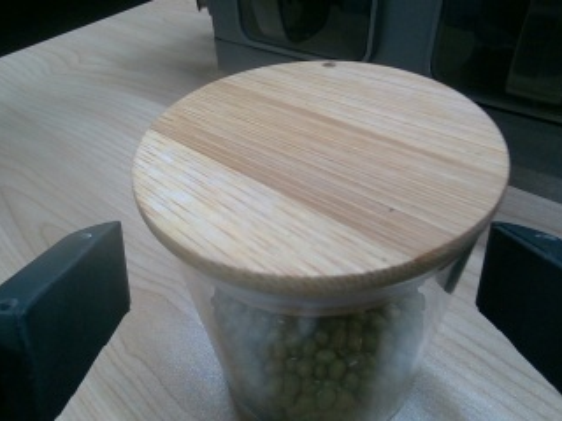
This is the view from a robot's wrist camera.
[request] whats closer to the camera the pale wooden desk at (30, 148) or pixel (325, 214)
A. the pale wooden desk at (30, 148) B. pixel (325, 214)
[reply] B
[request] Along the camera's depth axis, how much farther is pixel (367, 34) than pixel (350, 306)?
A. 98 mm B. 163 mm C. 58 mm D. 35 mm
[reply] B
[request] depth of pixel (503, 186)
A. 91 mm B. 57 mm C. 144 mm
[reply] A
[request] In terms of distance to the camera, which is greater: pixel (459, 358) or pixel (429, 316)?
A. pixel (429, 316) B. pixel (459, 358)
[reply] B
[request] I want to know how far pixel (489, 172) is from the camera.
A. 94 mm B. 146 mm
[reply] A
